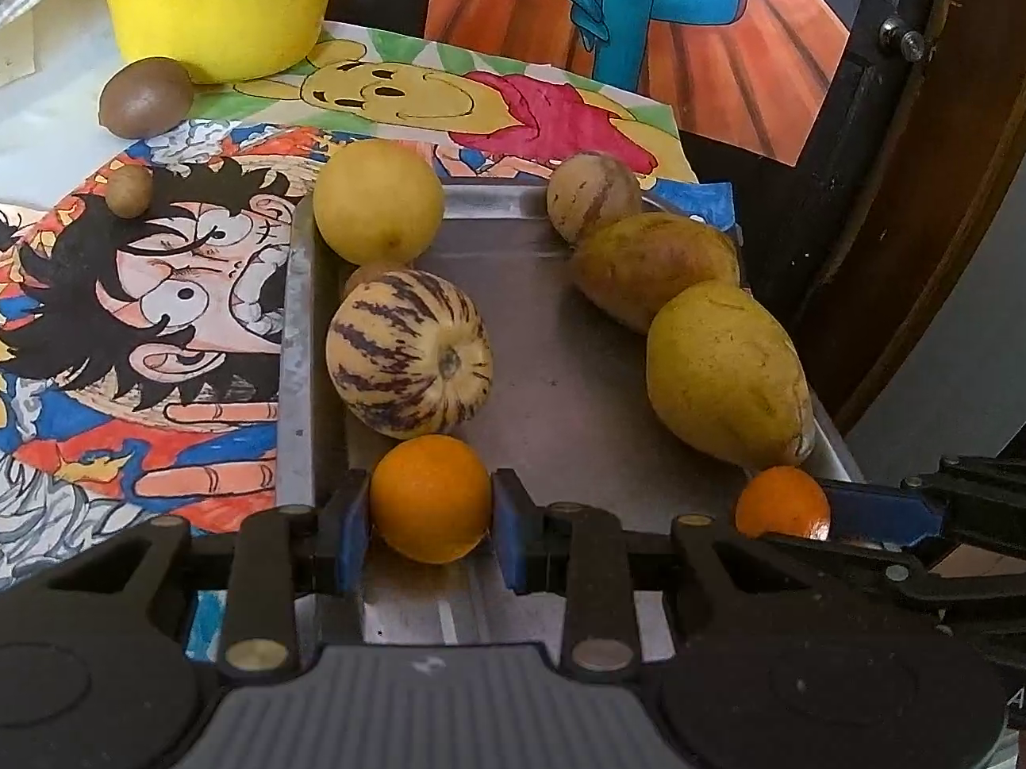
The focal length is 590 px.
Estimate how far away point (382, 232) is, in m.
0.23
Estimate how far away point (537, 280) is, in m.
0.26
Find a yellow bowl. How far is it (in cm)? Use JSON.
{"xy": [250, 24], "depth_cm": 35.2}
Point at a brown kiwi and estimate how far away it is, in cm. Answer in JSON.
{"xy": [148, 96], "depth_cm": 30.6}
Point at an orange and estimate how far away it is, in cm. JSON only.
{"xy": [431, 486], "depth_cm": 13.4}
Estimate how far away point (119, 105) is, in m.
0.30
